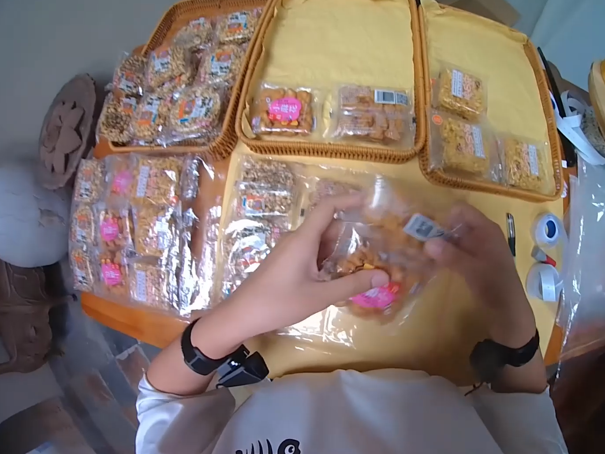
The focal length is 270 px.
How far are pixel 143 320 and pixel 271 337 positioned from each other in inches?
9.70

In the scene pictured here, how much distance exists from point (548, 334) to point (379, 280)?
38.3cm

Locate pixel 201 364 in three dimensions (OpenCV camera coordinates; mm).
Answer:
(-110, 144, 246)

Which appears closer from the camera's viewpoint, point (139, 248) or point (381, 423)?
point (381, 423)

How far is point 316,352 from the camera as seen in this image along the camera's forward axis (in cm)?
33.7

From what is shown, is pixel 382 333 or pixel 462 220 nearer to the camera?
pixel 462 220

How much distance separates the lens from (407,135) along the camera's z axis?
1.021ft

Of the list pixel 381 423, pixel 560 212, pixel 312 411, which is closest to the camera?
pixel 381 423

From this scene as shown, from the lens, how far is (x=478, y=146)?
0.28 m

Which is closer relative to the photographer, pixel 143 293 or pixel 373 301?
pixel 373 301

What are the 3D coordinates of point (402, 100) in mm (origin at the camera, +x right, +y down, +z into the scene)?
(122, -159, 296)

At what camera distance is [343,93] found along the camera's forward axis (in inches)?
12.29

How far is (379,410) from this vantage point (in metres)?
0.22

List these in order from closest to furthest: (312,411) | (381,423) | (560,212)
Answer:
(381,423) → (312,411) → (560,212)

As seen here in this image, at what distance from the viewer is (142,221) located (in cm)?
34.2

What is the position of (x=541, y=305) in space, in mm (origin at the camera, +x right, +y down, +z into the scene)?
(388, 137, 305)

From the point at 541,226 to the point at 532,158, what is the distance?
0.11 metres

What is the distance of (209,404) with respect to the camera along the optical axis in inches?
10.92

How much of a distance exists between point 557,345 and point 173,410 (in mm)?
600

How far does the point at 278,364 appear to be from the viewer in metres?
0.34

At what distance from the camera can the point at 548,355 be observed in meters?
0.29

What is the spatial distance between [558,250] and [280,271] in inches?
16.93

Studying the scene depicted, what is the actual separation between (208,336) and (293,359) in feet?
0.48
